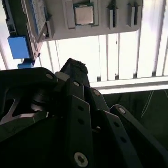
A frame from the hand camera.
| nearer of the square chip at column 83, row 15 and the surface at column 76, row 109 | the surface at column 76, row 109 |
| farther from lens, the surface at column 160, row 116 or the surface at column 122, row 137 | the surface at column 160, row 116 |
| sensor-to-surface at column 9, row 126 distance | 8.1 cm |
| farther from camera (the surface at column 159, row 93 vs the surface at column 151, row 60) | the surface at column 159, row 93 |
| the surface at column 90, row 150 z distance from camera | 7.0 cm |
